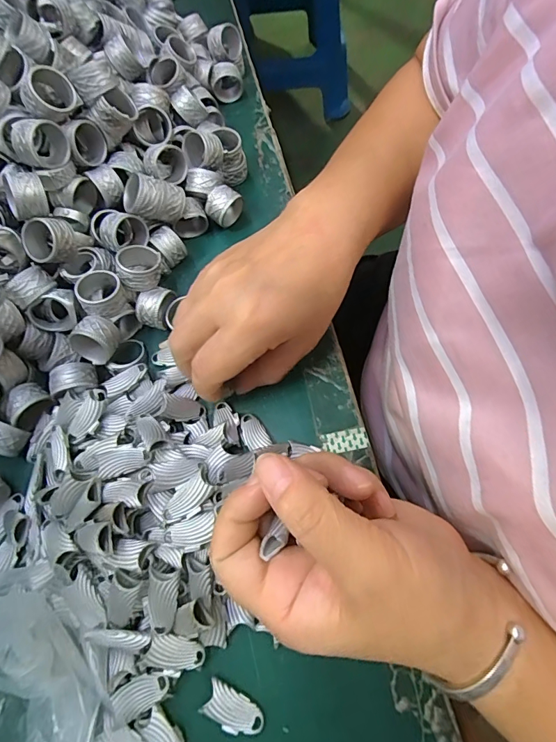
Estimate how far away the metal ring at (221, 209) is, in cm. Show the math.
Edge pixels: (209, 192), (239, 218)
Physical size ~ 3.0 cm
Apparent size = sqrt((239 - 209)**2 + (218 - 192)**2) = 40 px
Focal length ~ 410 px
Depth = focal length * physical size / apparent size = 410 * 3.0 / 40 = 30.8 cm
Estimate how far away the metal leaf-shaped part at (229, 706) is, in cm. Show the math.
Edge pixels: (209, 698), (262, 730)
Physical size ~ 3.0 cm
Apparent size = sqrt((262 - 209)**2 + (730 - 698)**2) = 62 px
Depth = focal length * physical size / apparent size = 410 * 3.0 / 62 = 19.8 cm
